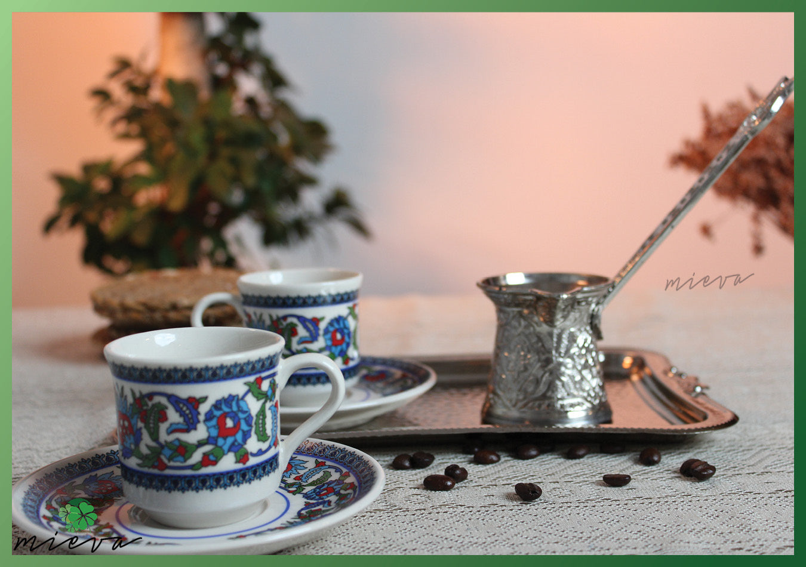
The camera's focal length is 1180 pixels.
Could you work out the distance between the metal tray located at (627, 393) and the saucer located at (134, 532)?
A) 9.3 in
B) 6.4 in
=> A)
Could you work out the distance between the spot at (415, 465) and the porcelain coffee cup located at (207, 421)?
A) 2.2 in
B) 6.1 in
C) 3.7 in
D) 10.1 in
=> C)
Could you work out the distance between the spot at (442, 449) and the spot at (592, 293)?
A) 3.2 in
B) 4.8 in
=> A)
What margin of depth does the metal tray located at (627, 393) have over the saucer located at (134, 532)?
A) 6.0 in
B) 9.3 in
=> A)
